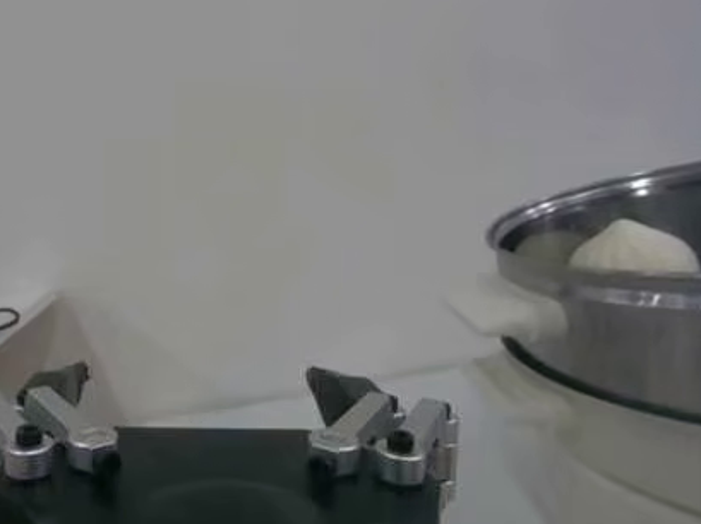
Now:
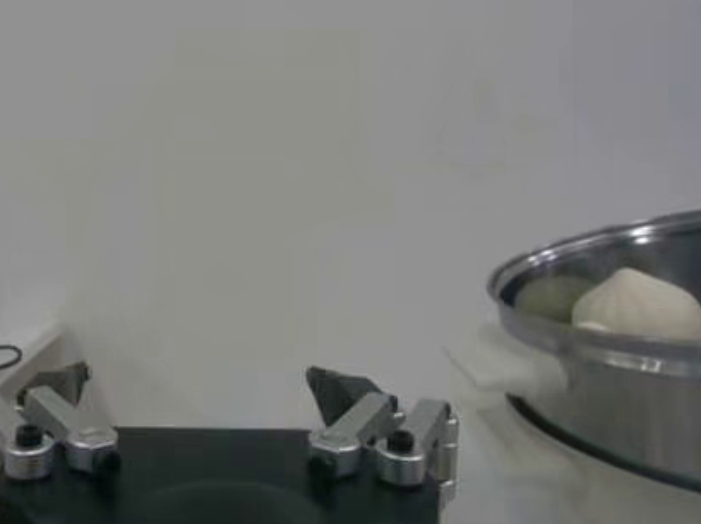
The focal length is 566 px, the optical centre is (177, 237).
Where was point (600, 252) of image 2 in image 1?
[598, 205]
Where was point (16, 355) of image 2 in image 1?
[13, 317]
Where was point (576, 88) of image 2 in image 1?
[575, 45]
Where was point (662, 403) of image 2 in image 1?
[660, 337]
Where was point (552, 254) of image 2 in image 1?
[551, 206]
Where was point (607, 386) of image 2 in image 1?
[606, 324]
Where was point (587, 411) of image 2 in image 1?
[585, 351]
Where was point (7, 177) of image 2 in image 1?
[1, 141]
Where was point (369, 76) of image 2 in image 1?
[366, 34]
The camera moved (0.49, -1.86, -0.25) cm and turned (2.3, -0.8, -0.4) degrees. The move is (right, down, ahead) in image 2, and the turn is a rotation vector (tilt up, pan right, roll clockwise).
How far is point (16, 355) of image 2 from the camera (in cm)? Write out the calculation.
Match in image 1: (13, 317)
Lens distortion: small
With the camera's turn undone = (13, 317) rotated by (-2.3, 0.8, 0.4) degrees = (20, 339)
Shift in y = 339 - 355 = -16 px
Pixels from centre = 339 - 237 = 102 px
Depth = (focal length · move down - pixels from centre · move ahead) / shift = (566 · (-1.86) - 102 · (-0.25)) / (-16) = (-1052.76 - (-25.5)) / (-16) = -1027.26 / (-16) = 64.2 cm
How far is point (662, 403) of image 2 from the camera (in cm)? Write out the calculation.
Match in image 1: (660, 337)
Lens distortion: small
With the camera's turn undone = (660, 337) rotated by (-2.3, 0.8, 0.4) degrees = (677, 365)
Shift in y = 365 - 403 = -38 px
Pixels from centre = 365 - 237 = 128 px
Depth = (focal length · move down - pixels from centre · move ahead) / shift = (566 · (-1.86) - 128 · (-0.25)) / (-38) = (-1052.76 - (-32)) / (-38) = -1020.76 / (-38) = 26.9 cm
